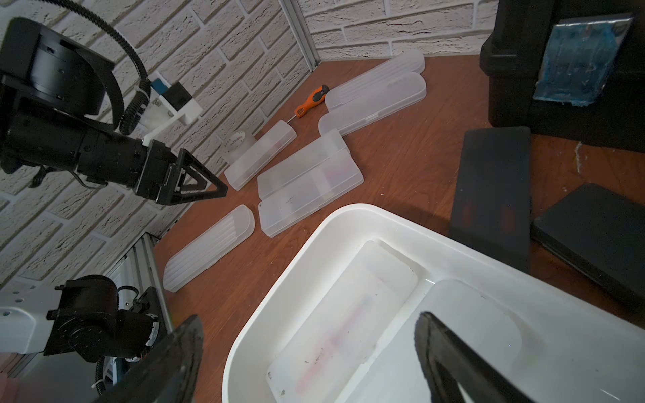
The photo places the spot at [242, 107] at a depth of 70 cm.
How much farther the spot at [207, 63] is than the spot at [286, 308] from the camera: 33 cm.
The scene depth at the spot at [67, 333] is 30 cm.
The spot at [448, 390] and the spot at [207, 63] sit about 73 cm from each other.
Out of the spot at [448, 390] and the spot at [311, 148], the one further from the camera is the spot at [311, 148].
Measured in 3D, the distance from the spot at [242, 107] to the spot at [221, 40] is 17 cm.
